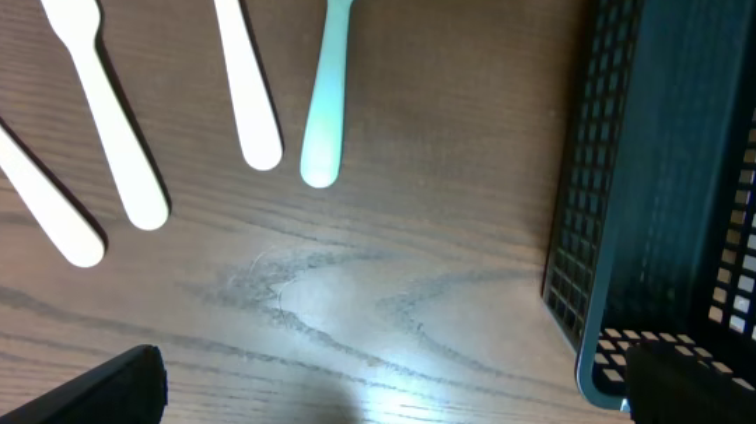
- If this photo were printed as a transparency, would the black basket seen at column 700, row 256 appear on the left or right when viewed face-down?
= left
- I want a half-size crop that excludes the part of the black basket seen at column 700, row 256. Which half do I discard, right or left?
= right
